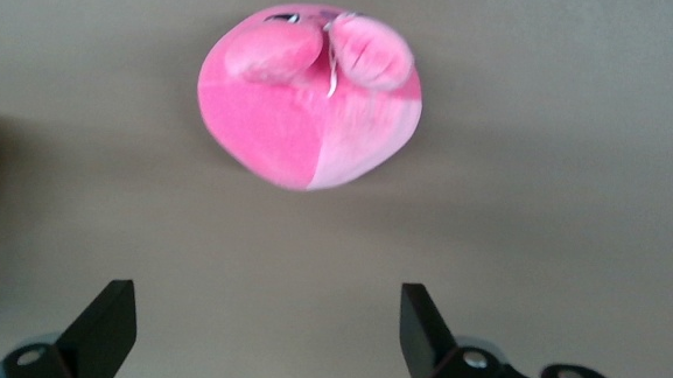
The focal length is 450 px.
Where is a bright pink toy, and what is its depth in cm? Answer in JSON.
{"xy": [312, 92], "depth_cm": 29.7}
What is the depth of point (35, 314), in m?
0.511
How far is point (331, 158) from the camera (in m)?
0.323
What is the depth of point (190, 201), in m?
0.475
